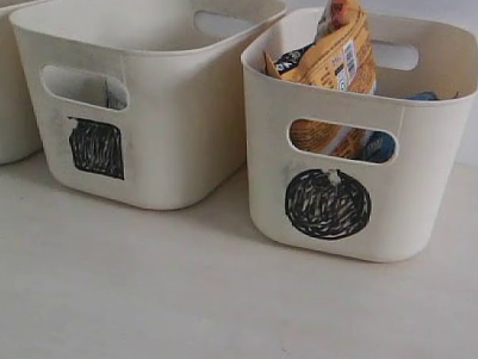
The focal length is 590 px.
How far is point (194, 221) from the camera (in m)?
0.512
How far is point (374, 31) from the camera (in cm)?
60.1
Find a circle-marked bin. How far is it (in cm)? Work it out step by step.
Position in the image: (357, 209)
Endpoints: (247, 122), (458, 147)
Span in the image = sqrt((458 - 247)^2 + (147 - 122)^2) = 212 px
Physical span: about 15.8 cm
Depth = focal length * physical span / span in the image = 590 * 15.8 / 212 = 44.0 cm
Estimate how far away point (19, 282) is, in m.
0.427
